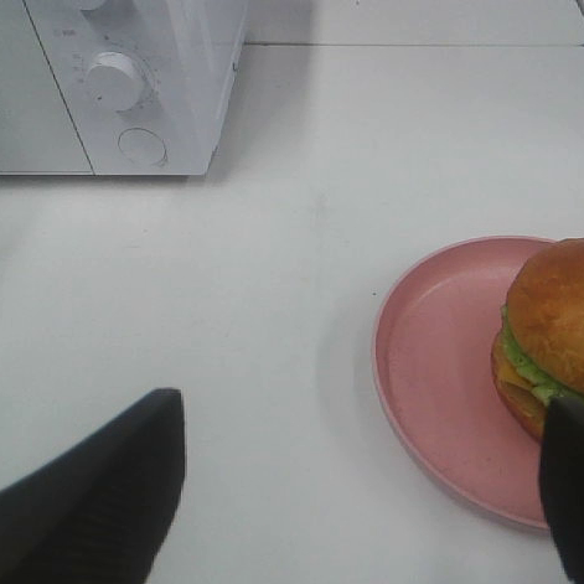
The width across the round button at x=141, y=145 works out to 0.03 m.
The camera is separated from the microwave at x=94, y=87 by 0.43 m.
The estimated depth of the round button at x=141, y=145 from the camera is 0.48 m.
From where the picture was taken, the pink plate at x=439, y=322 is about 0.43 m away.
